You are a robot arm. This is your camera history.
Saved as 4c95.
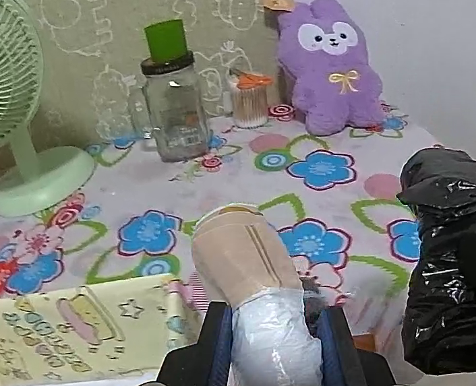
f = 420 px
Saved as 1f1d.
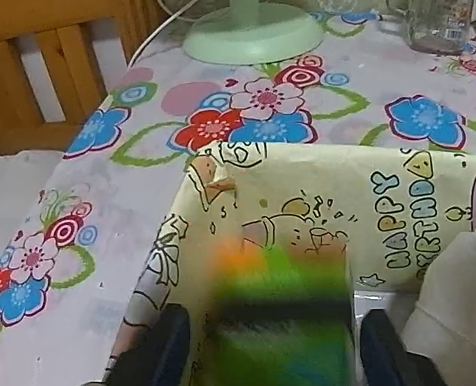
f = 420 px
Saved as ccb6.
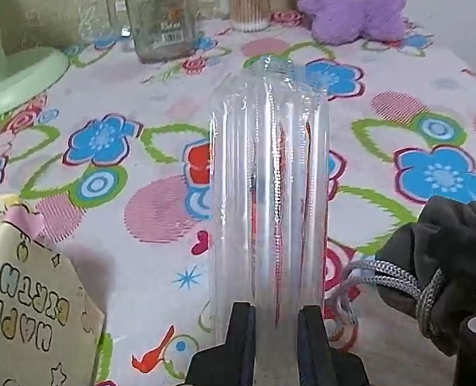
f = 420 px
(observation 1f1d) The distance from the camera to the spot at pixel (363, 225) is 17 cm.
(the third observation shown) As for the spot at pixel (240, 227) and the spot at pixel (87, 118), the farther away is the spot at pixel (87, 118).
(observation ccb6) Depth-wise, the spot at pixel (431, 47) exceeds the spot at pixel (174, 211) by 17 cm.
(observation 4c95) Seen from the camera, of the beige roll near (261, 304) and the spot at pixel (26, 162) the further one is the spot at pixel (26, 162).
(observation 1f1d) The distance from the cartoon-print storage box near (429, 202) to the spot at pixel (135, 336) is 13 cm.
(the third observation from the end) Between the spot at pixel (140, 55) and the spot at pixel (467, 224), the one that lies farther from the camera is the spot at pixel (140, 55).
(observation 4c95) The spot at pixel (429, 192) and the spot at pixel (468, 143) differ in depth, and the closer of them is the spot at pixel (429, 192).
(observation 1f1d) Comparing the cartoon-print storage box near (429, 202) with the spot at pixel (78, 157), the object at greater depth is the spot at pixel (78, 157).
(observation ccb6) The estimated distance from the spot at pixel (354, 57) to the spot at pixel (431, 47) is 11 cm.
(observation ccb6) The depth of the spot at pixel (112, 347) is 21 cm.
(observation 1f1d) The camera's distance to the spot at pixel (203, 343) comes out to 15 cm.
